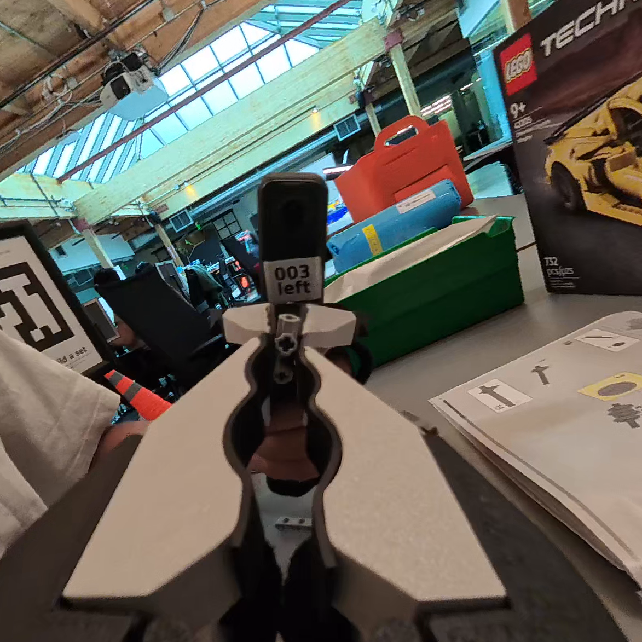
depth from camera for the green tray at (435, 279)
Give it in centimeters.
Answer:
About 54.4 centimeters
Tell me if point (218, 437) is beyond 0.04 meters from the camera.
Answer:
Yes
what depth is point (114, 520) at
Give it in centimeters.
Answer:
About 6.8 centimeters
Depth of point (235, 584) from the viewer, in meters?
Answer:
About 0.063 meters
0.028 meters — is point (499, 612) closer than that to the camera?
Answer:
No
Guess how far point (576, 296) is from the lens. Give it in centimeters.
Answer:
About 51.7 centimeters
